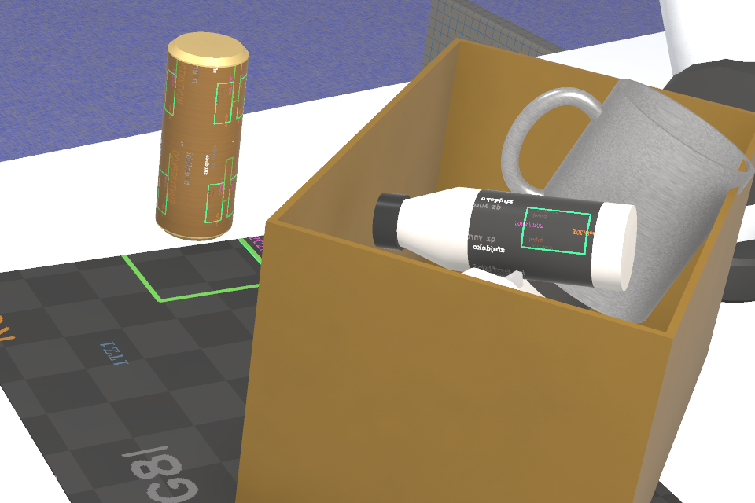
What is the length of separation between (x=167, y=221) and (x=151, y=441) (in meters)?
0.242

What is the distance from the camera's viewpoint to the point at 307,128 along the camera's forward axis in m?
1.317

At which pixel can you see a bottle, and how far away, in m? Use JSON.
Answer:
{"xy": [513, 234], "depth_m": 0.848}

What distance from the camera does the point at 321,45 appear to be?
336.7 cm

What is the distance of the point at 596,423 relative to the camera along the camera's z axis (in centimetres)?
77.7

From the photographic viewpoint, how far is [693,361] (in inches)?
37.19

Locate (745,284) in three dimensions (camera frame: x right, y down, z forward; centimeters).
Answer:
(25.2, 2.3, 114.0)

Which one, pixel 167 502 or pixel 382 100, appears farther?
pixel 382 100

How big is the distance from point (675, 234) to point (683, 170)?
1.51 inches

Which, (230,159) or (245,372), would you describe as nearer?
(245,372)

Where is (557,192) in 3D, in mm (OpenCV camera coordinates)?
(100, -33, 922)

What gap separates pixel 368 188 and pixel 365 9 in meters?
2.702

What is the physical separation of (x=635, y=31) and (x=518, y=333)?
3.011 m

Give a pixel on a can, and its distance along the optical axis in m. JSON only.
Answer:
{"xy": [200, 135], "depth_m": 1.087}

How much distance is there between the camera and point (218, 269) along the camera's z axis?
109.5cm

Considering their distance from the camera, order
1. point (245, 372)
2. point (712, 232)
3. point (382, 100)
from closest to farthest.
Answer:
point (712, 232) < point (245, 372) < point (382, 100)

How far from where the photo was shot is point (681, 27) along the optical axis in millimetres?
1106

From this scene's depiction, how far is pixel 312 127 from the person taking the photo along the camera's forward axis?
1319mm

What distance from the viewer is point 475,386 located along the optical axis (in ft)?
2.597
